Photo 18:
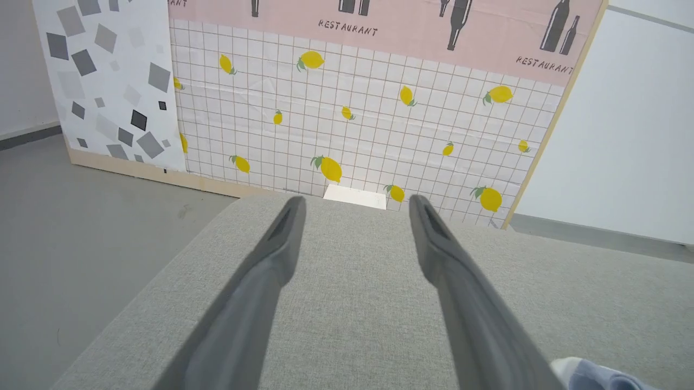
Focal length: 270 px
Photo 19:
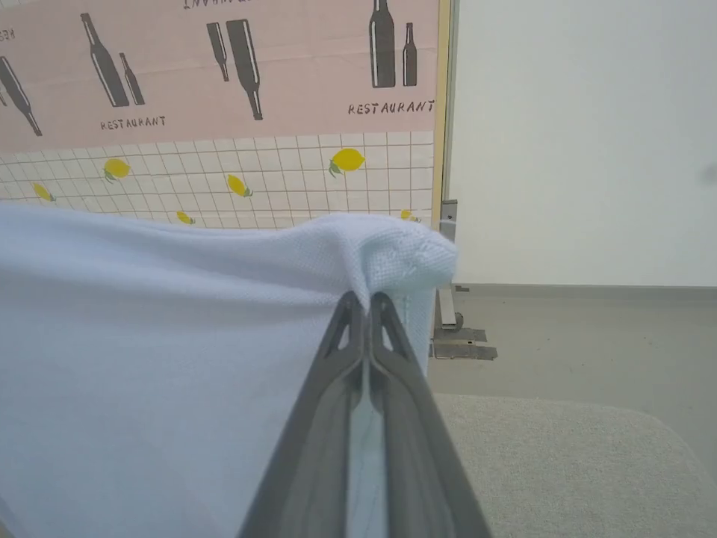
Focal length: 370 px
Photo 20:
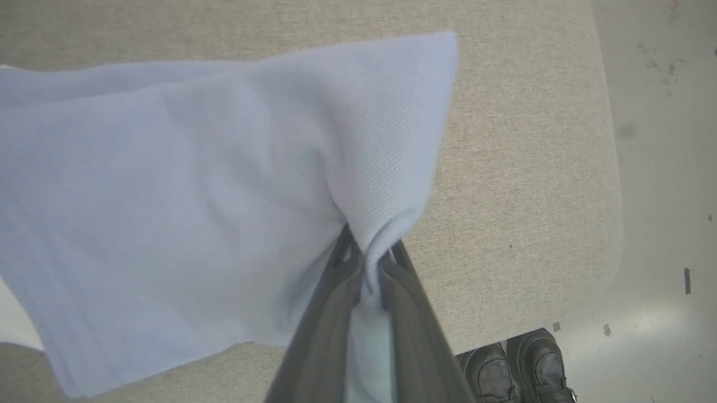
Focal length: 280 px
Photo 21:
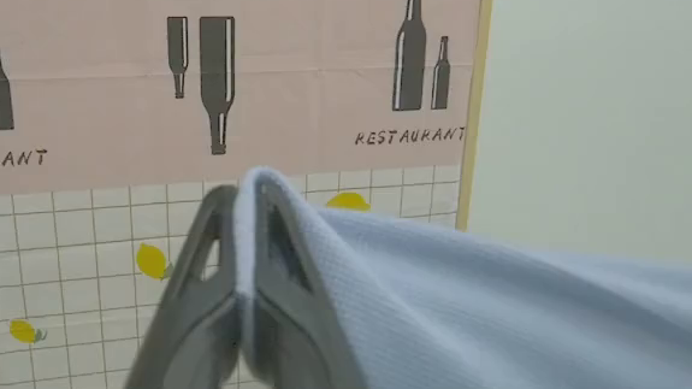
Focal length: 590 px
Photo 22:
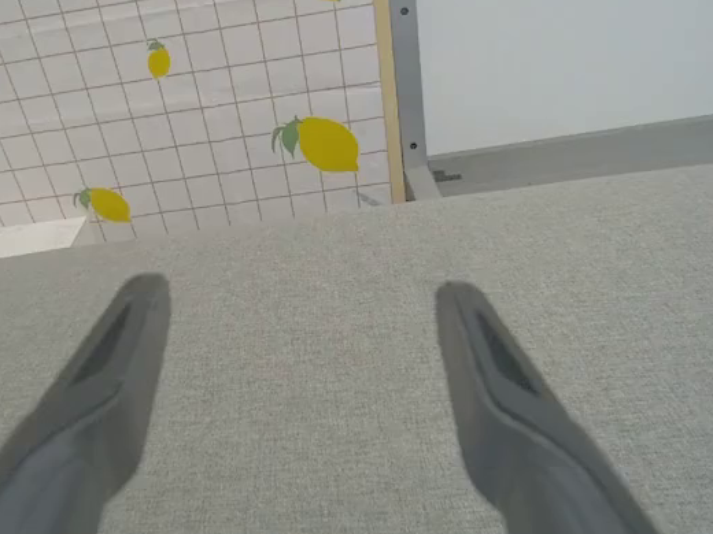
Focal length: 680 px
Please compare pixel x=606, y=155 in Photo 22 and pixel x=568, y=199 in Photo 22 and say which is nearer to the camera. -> Between pixel x=568, y=199 in Photo 22 and pixel x=606, y=155 in Photo 22, the nearer to the camera turns out to be pixel x=568, y=199 in Photo 22.
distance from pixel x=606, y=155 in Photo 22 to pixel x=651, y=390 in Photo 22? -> Going straight from pixel x=606, y=155 in Photo 22 to pixel x=651, y=390 in Photo 22 covers 864 mm.
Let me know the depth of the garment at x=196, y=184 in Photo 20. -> From the lens, the garment at x=196, y=184 in Photo 20 is about 154 mm away.
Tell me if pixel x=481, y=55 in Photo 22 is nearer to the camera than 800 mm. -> No
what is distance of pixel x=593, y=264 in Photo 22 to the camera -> Looking through the camera, pixel x=593, y=264 in Photo 22 is about 364 mm away.
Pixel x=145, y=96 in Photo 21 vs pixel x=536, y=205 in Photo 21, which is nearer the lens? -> Of pixel x=145, y=96 in Photo 21 and pixel x=536, y=205 in Photo 21, nearest the camera position is pixel x=145, y=96 in Photo 21.
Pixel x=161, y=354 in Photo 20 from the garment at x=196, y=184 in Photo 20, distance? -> The distance from pixel x=161, y=354 in Photo 20 to the garment at x=196, y=184 in Photo 20 is 112 mm.
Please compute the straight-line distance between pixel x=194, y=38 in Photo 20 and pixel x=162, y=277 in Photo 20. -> distance from pixel x=194, y=38 in Photo 20 to pixel x=162, y=277 in Photo 20 is roughly 151 mm
